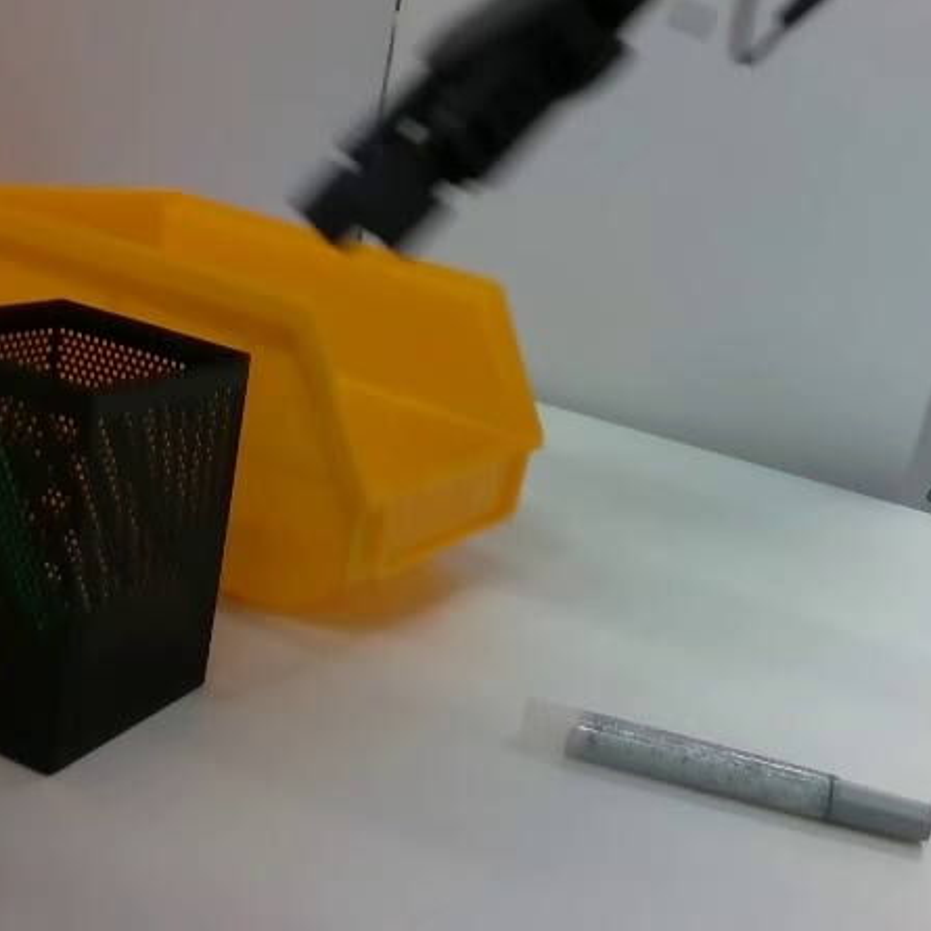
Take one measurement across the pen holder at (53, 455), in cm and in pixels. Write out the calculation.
True size ≈ 13.9 cm
Edges: (10, 755), (70, 303)
Apparent size = √((70 - 10)² + (755 - 303)²) = 456 px
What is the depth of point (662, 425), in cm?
86.5
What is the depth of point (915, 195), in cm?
78.9
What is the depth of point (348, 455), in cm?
42.7
